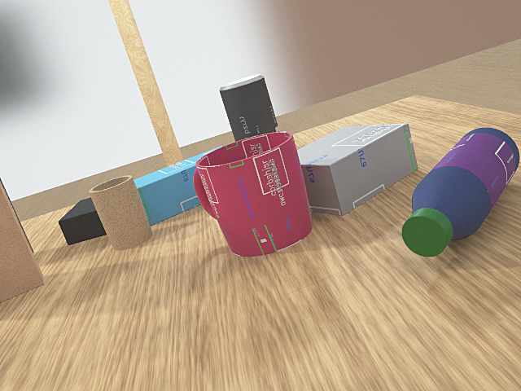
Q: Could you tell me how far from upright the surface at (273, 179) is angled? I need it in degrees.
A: 2°
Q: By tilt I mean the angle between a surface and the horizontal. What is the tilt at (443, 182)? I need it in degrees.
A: 25°
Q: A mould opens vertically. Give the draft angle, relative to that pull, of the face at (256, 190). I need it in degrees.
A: 2°
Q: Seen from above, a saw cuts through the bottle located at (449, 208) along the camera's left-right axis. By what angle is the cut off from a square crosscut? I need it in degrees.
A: 42°
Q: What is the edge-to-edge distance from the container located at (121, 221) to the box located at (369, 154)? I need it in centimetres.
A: 15.3 centimeters
